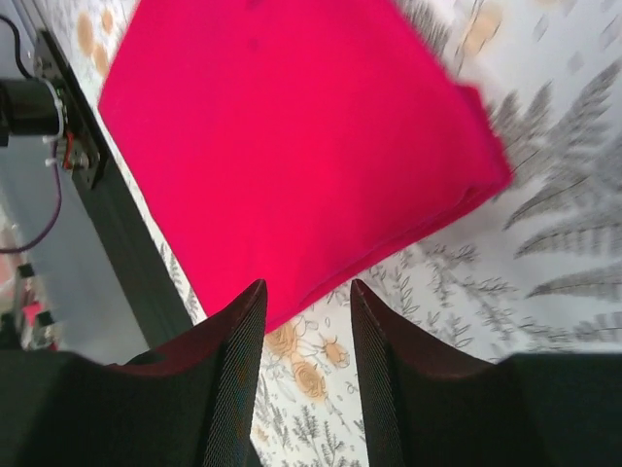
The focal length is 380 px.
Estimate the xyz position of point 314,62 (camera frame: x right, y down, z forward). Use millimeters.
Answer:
(1, -84, 184)

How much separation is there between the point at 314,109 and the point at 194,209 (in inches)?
4.63

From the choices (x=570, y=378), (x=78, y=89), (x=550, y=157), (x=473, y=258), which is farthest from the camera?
(x=78, y=89)

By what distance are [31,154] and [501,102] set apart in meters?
0.688

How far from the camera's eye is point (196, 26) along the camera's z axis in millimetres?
224

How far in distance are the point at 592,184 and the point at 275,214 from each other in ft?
0.490

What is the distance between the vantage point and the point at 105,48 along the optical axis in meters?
0.364

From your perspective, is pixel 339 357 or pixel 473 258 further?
pixel 339 357

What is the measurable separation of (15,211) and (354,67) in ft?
2.793

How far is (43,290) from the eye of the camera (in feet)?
2.447

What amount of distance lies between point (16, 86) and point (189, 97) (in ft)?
0.977

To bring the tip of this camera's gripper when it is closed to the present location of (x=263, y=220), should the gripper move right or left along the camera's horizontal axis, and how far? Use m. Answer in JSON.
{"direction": "left", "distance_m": 0.027}

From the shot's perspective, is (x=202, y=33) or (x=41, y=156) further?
(x=41, y=156)

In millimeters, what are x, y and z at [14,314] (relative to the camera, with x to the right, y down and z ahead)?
(-702, 181, 890)

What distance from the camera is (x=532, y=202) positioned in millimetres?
154

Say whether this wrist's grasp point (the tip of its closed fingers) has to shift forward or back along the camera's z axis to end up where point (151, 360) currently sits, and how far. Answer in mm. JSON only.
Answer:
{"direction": "back", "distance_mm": 77}

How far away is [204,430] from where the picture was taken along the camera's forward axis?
6.4 centimetres

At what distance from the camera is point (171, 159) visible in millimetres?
262

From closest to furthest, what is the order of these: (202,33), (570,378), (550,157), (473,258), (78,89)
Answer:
(570,378) < (550,157) < (473,258) < (202,33) < (78,89)

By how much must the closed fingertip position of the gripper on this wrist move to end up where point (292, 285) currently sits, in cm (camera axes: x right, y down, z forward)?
(-1.0, 0.9, 7.9)

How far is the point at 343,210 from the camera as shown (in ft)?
0.632

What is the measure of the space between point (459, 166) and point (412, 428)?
0.122 m

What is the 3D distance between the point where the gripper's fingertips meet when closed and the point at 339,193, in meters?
0.061

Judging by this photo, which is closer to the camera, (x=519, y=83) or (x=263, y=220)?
(x=519, y=83)

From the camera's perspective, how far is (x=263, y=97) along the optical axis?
20.6cm

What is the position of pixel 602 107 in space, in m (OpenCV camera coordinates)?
(0.103, -0.046, 0.133)

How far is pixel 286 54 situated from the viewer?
192mm
